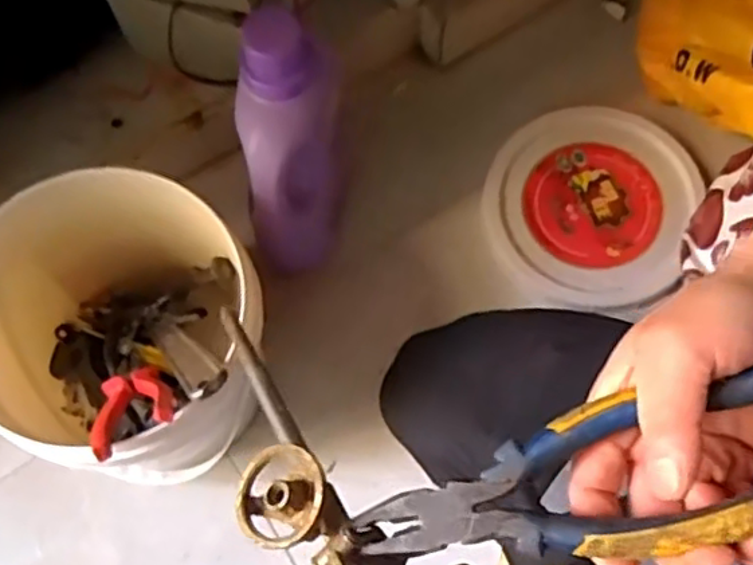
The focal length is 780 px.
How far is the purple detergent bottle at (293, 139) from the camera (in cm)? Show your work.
Endpoints: (283, 6), (289, 274)
Real size ≈ 22.6 cm
Size in the image = √((289 - 283)² + (274 - 6)²) = 268 px
Distance = focal length · real size / size in the image = 780 · 22.6 / 268 = 65.8 cm
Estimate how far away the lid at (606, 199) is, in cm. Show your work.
Endpoints: (482, 195), (704, 195)
Real size ≈ 22.0 cm
Size in the image = 704 - 482 = 222 px
Distance = focal length · real size / size in the image = 780 · 22.0 / 222 = 77.3 cm
